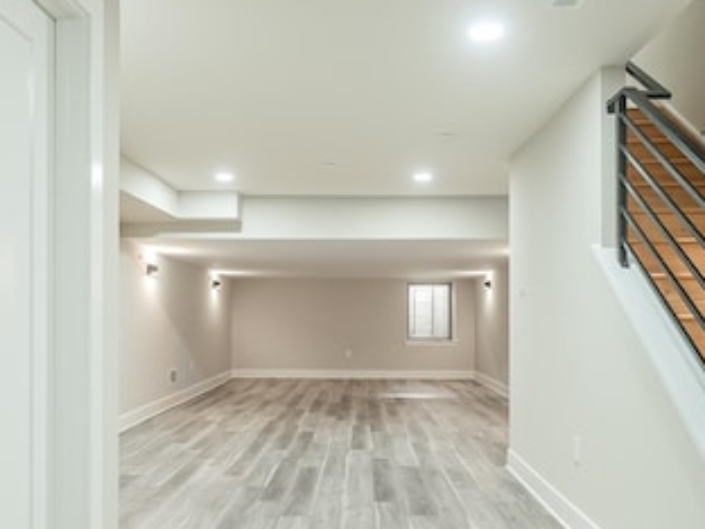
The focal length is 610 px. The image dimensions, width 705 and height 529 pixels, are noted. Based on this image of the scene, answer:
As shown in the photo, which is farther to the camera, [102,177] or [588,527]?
[588,527]

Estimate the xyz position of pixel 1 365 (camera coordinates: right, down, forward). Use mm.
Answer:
(-883, 258, 1522)

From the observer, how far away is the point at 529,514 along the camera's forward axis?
353cm

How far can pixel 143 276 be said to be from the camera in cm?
735

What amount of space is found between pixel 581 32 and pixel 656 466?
185cm

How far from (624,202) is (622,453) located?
1162mm

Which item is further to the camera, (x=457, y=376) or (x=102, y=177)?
(x=457, y=376)

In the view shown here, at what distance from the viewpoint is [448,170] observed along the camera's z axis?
17.3ft

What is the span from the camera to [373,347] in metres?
12.3

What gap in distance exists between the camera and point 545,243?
383cm

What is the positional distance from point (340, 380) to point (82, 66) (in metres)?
10.2

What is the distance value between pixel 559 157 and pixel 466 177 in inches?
72.3

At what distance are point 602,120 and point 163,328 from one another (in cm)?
641

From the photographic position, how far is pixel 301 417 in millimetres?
7354

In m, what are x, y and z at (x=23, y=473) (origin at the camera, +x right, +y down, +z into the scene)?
(-0.88, 0.57, 1.60)

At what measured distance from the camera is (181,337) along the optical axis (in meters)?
8.89

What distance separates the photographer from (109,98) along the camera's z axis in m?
2.00

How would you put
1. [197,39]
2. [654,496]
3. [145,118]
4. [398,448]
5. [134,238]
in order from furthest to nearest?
1. [134,238]
2. [398,448]
3. [145,118]
4. [197,39]
5. [654,496]

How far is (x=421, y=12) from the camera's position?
257 centimetres

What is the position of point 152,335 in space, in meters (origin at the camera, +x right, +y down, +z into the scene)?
(-2.48, 0.91, 7.55)

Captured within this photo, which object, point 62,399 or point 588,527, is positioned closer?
point 62,399

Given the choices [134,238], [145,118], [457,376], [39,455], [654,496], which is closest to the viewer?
[39,455]

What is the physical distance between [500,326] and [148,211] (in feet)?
21.0
